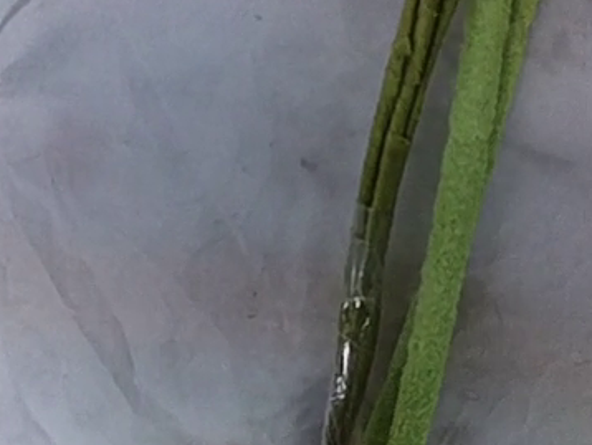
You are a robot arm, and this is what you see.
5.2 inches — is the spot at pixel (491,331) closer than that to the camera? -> yes
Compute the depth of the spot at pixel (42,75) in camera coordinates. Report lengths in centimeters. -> 10 centimeters
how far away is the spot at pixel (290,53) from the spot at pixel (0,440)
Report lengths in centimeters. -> 11 centimeters
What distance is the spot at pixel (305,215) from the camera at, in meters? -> 0.10 meters
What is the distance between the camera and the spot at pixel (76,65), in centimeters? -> 10 centimeters
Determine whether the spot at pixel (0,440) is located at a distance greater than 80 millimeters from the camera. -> yes
